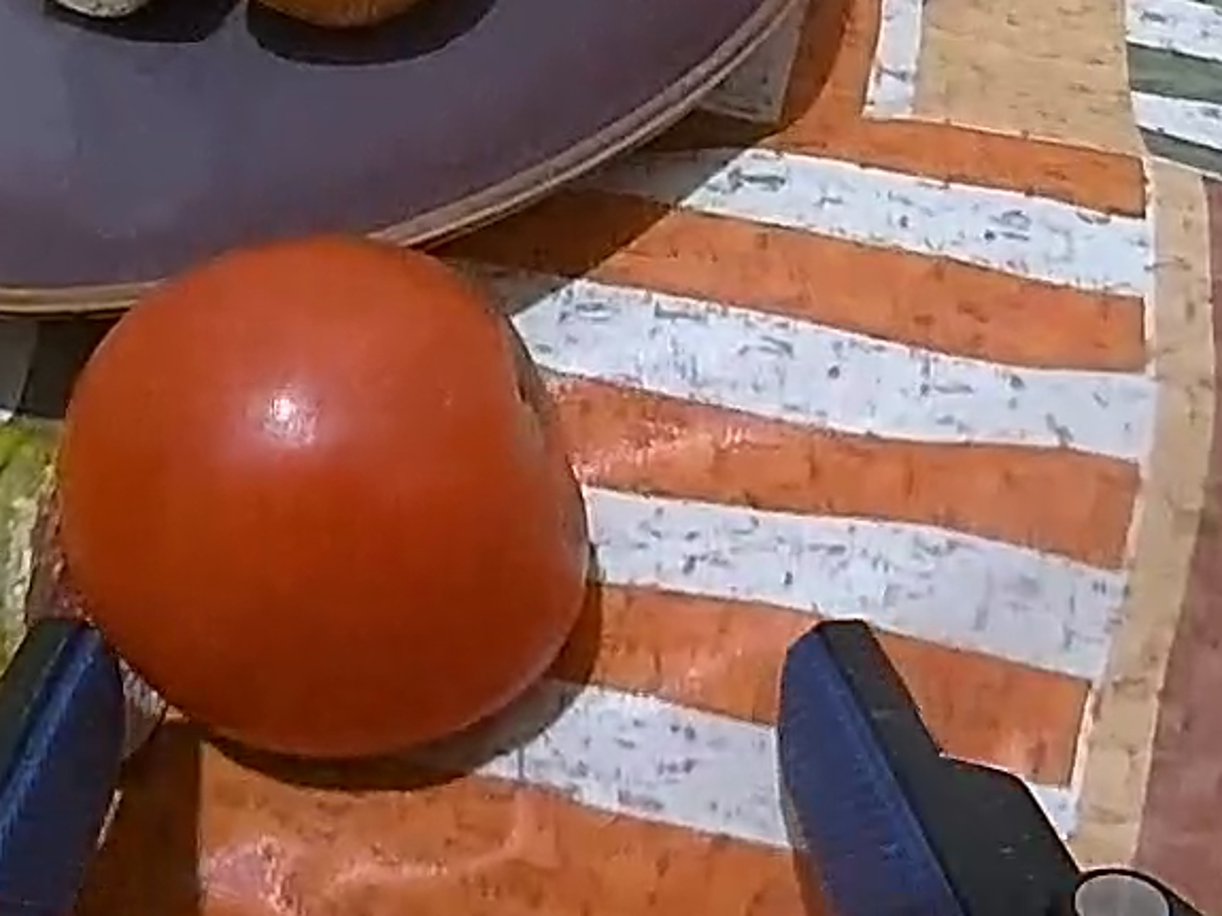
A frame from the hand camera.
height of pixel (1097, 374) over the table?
0 millimetres.
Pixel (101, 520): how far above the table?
27 millimetres.
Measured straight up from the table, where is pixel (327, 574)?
28 millimetres.
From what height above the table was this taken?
127 millimetres.
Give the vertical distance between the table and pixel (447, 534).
28 millimetres.
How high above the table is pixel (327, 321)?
35 millimetres.
